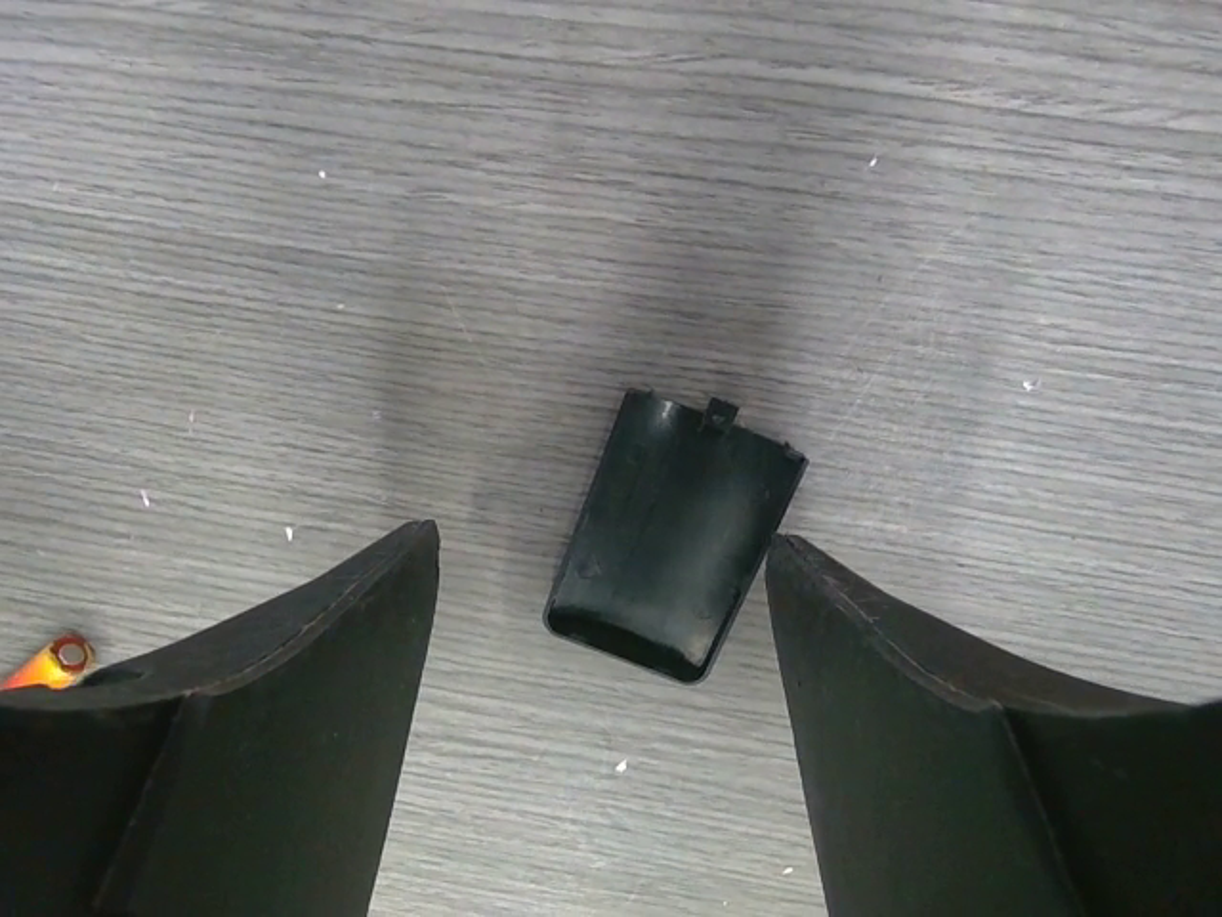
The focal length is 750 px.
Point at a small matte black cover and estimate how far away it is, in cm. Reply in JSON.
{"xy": [673, 537], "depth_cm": 15.8}
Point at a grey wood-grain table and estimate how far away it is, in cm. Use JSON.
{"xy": [289, 230], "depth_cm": 15.0}
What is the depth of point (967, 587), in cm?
15.7
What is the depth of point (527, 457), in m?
0.159
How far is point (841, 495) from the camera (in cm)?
15.5
